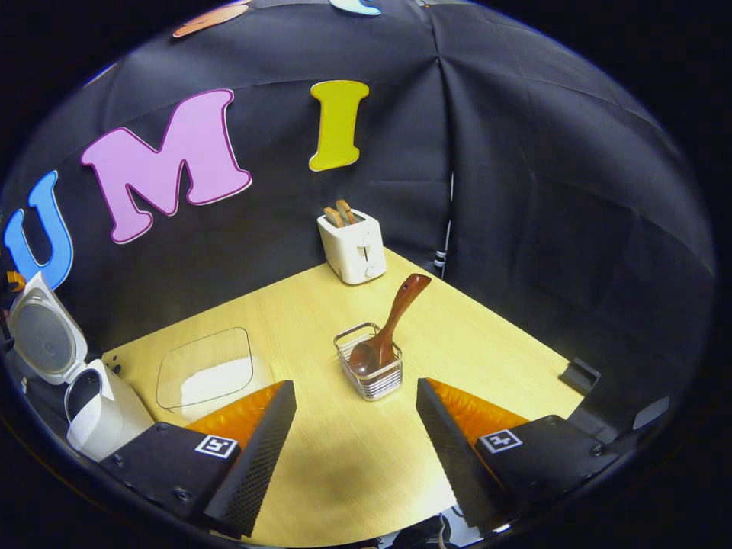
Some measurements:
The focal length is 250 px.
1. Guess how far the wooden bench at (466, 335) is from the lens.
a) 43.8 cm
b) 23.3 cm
a
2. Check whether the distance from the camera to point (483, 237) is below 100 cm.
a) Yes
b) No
a
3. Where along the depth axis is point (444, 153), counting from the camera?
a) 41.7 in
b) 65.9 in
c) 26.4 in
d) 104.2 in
c
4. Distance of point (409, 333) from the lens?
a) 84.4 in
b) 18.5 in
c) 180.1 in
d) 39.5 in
b
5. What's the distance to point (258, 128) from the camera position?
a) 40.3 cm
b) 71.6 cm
a
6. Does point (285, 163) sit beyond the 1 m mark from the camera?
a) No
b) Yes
a
